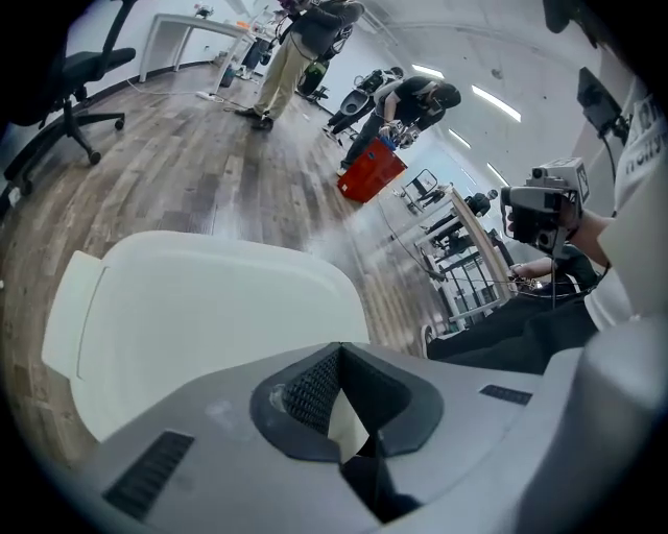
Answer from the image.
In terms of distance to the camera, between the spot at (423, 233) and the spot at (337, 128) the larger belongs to the spot at (423, 233).
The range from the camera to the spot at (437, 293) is 1.80 m.
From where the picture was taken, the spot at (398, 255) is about 1.47 m away.
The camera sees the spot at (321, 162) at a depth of 1.42 m.
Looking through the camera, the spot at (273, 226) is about 0.70 m away.
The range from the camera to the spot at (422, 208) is 3.11 m.
